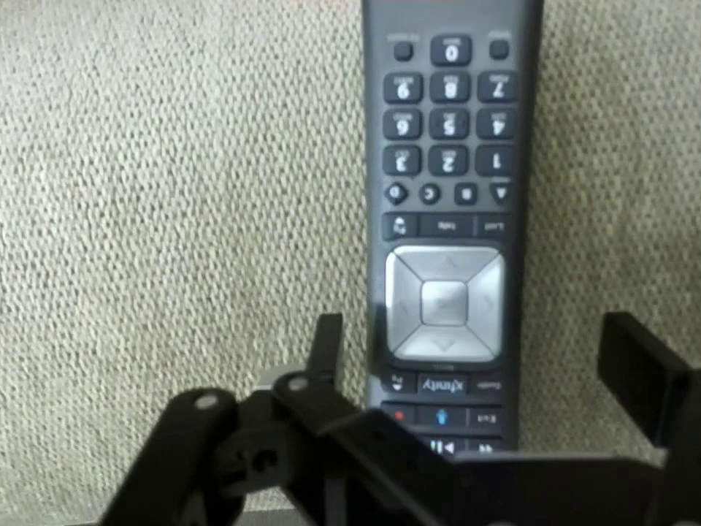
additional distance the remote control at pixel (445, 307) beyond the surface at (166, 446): 5 cm
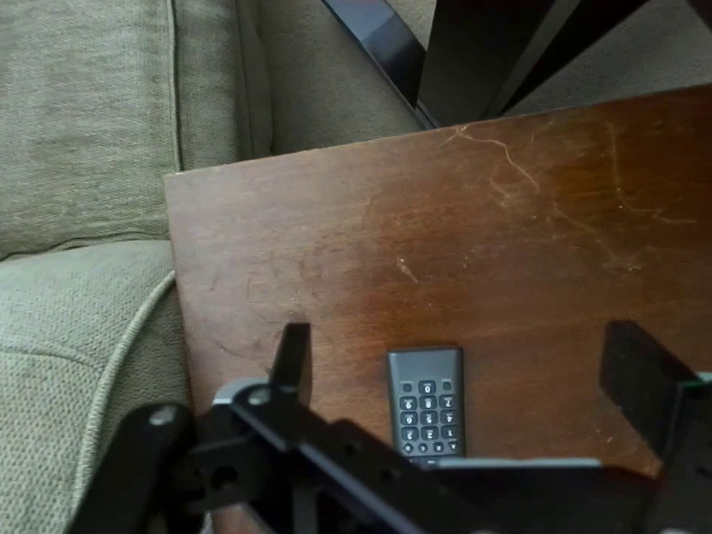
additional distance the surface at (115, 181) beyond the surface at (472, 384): 17 cm
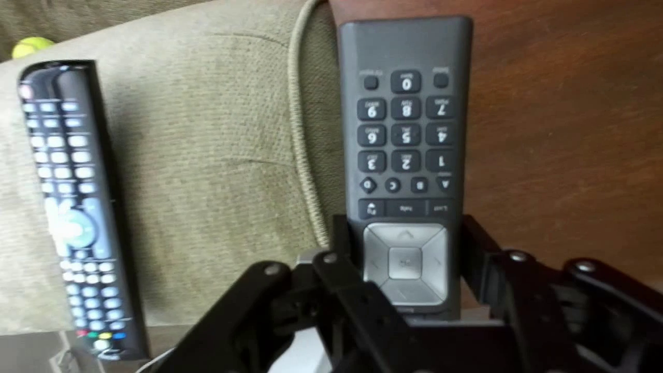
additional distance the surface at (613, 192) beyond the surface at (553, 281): 20 cm
